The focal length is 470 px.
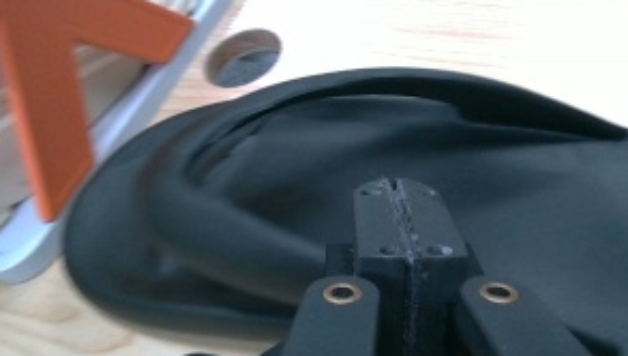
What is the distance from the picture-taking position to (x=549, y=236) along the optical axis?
15.9 centimetres

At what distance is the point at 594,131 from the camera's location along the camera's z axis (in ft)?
0.566

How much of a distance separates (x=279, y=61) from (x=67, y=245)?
5.74 inches

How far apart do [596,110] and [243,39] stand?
208 mm

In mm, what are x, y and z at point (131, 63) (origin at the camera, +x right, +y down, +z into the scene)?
(-102, -65, 276)

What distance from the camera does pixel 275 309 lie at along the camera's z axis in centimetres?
17.1

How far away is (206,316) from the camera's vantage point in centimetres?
17.9

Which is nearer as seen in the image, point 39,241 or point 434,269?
point 434,269

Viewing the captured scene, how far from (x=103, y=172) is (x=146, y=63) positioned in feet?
0.295

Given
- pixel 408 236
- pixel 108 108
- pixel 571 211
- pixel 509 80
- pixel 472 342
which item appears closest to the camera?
pixel 472 342

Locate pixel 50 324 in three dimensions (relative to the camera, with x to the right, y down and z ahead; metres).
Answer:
(-0.117, 0.066, 0.215)

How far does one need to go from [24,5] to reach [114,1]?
0.156 feet

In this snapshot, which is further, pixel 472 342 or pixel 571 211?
pixel 571 211

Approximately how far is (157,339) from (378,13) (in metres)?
0.208

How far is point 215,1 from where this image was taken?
31.0 cm

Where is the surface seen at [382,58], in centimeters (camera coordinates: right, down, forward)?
(3.8, -6.4, 25.2)

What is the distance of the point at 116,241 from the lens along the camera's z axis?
0.204 m

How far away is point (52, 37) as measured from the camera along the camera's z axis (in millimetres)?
218

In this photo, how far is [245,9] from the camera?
0.315 metres

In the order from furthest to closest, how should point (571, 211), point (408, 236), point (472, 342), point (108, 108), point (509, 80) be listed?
point (108, 108) → point (509, 80) → point (571, 211) → point (408, 236) → point (472, 342)

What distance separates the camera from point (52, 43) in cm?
21.9

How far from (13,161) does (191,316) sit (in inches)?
5.07

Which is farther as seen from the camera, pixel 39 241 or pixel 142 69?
pixel 142 69
